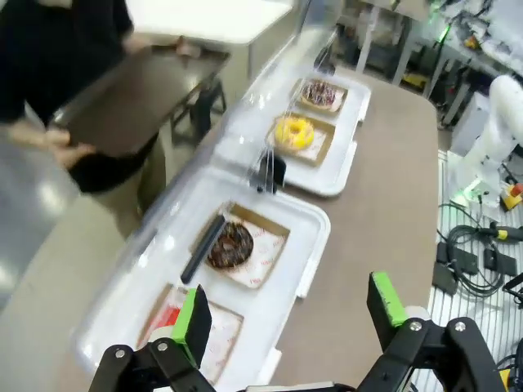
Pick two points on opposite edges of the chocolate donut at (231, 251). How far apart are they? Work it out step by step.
Actual span ~ 8.6 cm
Opposite edges: (222, 268), (244, 227)
Span in the image = sqrt((244 - 222)**2 + (268 - 227)**2) = 47 px
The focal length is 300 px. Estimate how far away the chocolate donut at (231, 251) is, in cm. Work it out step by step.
Depth = focal length * actual span / span in the image = 300 * 8.6 / 47 = 54.9 cm
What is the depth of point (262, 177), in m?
0.570
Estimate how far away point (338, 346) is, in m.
0.453
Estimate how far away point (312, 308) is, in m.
0.490
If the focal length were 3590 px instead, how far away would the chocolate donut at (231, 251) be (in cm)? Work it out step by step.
Depth = focal length * actual span / span in the image = 3590 * 8.6 / 47 = 656.9 cm
